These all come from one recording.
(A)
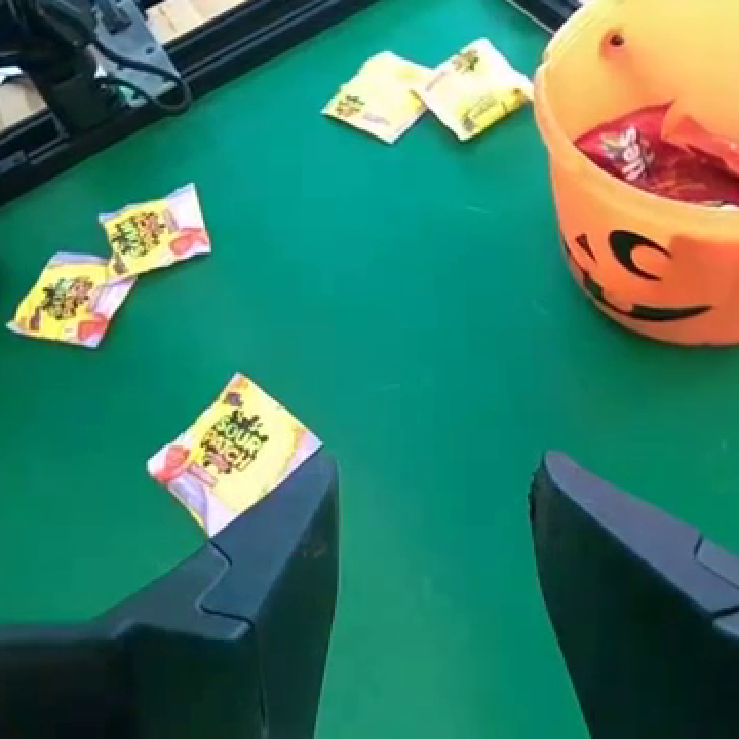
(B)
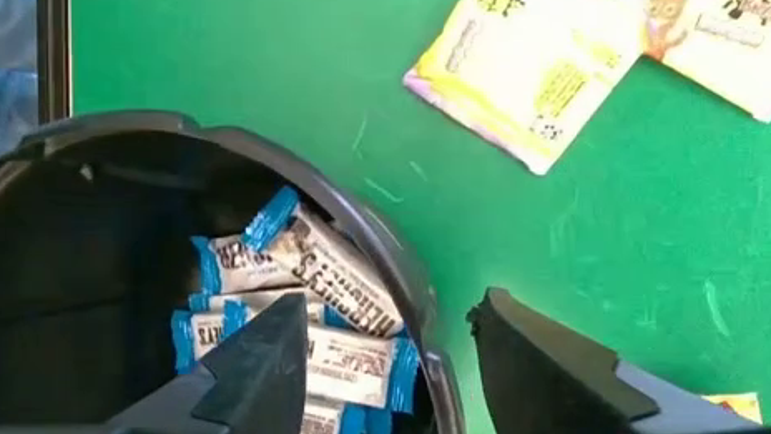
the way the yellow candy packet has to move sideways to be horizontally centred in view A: right.
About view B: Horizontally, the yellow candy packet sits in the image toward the right.
